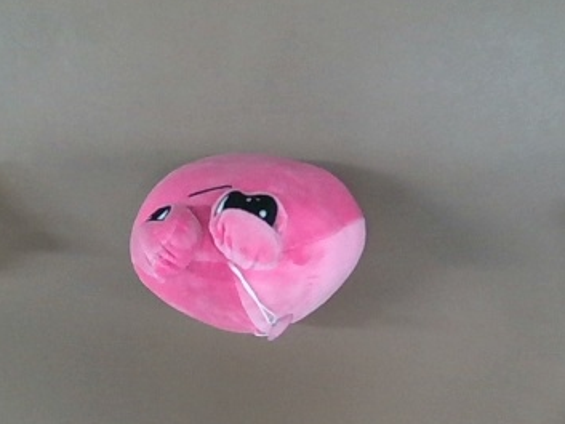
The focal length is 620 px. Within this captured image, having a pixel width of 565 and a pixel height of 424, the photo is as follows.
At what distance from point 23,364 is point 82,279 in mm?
127

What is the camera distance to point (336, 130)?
21.97 inches

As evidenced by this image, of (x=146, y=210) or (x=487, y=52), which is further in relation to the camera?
(x=487, y=52)

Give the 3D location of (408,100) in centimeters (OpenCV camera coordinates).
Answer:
(10.9, -9.6, 54.1)

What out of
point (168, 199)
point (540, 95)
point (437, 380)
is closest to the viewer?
point (168, 199)

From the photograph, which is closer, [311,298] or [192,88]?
[311,298]

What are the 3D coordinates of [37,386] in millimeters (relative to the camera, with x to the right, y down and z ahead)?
(-267, 190, 665)

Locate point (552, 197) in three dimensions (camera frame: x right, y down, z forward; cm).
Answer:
(23.2, -1.2, 52.6)

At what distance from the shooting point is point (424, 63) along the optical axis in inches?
21.01

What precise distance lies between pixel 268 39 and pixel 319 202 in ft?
0.60

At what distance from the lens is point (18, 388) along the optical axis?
0.67 meters

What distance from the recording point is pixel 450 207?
546mm

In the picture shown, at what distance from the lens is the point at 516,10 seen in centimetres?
51.3

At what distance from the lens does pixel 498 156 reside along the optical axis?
53.1cm

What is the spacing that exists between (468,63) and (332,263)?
21.3 cm

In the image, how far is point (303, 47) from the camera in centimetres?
55.4

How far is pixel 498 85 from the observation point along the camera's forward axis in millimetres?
524

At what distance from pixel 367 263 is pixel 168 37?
0.900 ft

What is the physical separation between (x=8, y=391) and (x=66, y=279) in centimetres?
15.6

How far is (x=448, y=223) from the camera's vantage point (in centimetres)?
54.8

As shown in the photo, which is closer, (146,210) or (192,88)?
(146,210)

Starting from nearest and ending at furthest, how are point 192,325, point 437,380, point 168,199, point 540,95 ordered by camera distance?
point 168,199 → point 540,95 → point 437,380 → point 192,325

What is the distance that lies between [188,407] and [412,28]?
42.4 centimetres
